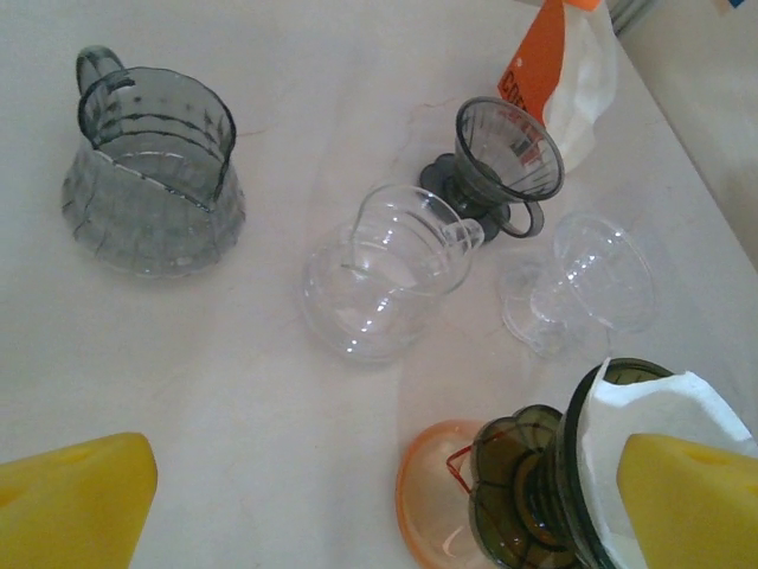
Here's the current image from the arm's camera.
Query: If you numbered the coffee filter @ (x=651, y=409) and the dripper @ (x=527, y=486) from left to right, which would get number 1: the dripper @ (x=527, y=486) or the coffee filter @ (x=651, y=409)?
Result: the dripper
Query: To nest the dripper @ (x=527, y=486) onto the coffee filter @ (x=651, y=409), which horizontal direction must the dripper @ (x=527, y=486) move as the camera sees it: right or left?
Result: right
